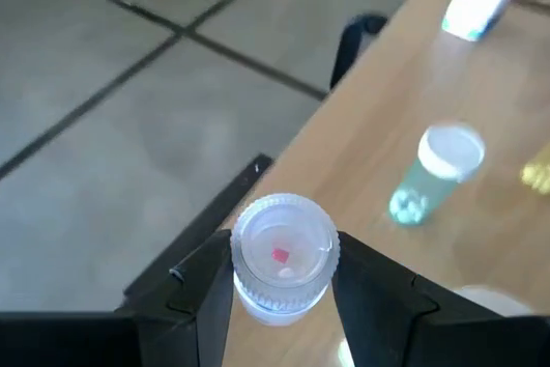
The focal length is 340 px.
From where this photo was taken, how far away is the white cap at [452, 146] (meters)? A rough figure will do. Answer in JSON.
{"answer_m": 0.15}
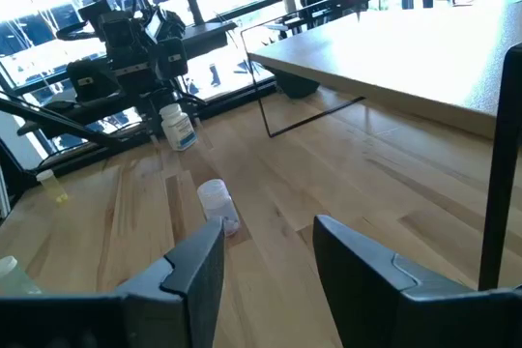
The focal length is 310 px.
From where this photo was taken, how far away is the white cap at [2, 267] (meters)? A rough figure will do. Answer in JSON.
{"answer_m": 0.33}
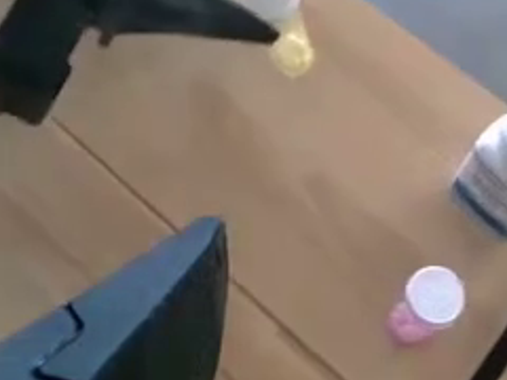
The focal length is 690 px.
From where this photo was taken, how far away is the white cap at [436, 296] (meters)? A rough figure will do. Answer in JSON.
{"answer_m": 0.31}
